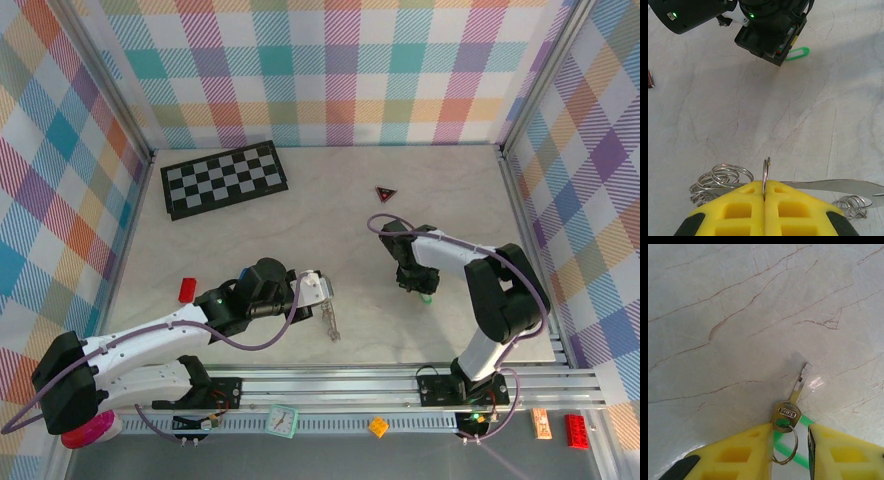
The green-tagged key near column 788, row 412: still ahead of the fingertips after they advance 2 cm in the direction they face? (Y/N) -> N.
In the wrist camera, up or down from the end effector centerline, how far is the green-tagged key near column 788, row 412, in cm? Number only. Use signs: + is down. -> -0.7
